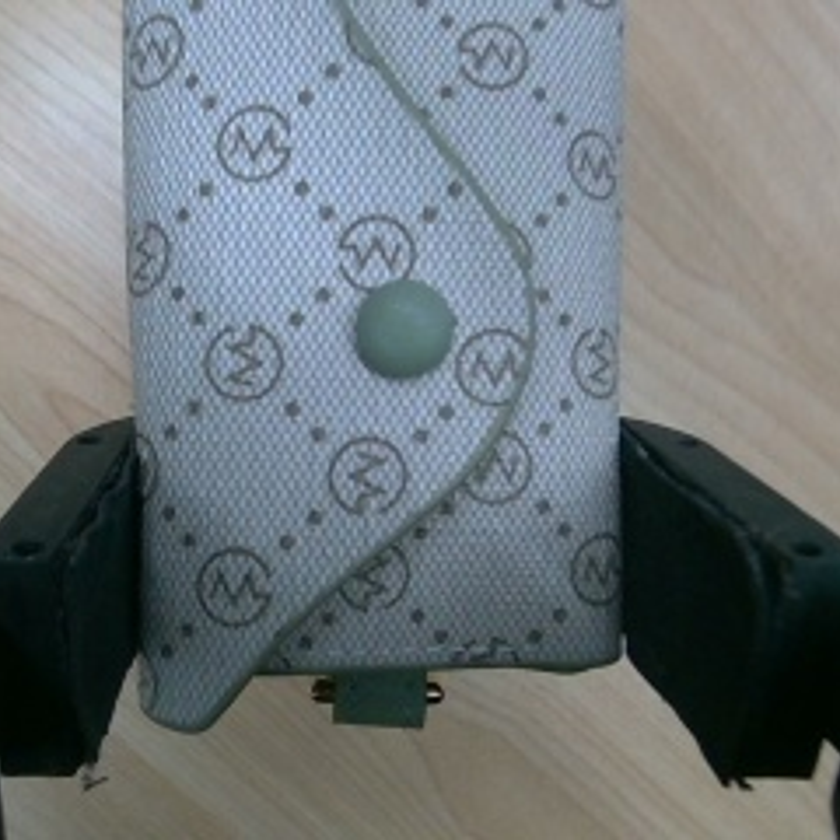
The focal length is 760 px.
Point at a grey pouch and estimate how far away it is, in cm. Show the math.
Location: (379, 351)
Edge pixels: (138, 365), (617, 365)
Size in the image = 617 − 138 = 479 px
Real size ≈ 5.5 cm
Distance = focal length × real size ÷ size in the image = 760 × 5.5 ÷ 479 = 8.7 cm
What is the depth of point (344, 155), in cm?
8.2
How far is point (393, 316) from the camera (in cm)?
8.1
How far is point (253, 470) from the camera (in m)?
0.084
